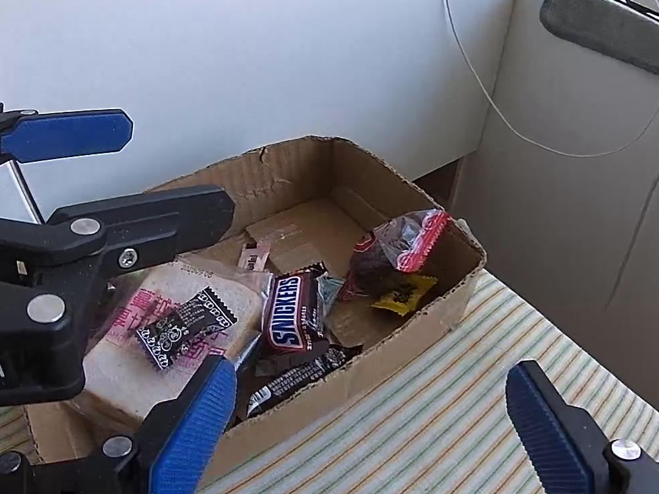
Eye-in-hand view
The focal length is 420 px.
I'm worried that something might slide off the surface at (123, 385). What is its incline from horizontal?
1 degree
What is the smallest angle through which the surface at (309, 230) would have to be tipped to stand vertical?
86 degrees
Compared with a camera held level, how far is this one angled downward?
46 degrees
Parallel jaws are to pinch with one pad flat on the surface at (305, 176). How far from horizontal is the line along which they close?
9 degrees
